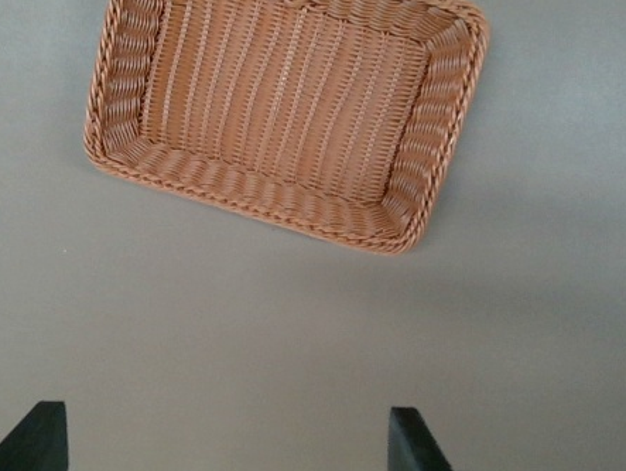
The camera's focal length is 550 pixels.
The brown basket at (125, 54) has a depth from the camera of 51 centimetres.
In this image, the depth of point (290, 190) is roughly 58 centimetres.
Point (211, 152) appears at a camera distance of 57 centimetres.
From the viewpoint of this photo, point (609, 62) is 58 centimetres away.
In this photo, of point (475, 19) and point (451, 241), the more distant one is point (451, 241).
Point (608, 364) sits 65 centimetres from the camera.
